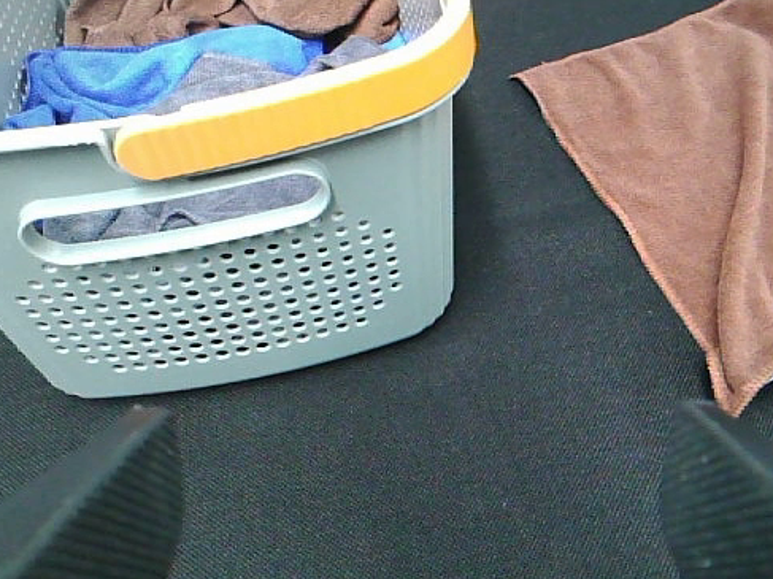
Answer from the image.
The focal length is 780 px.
forward gap from the fingertips along the tool axis to the grey basket located at (232, 275) (centimeters)	22.8
the grey basket located at (232, 275) side relative to gripper (left/right)	left
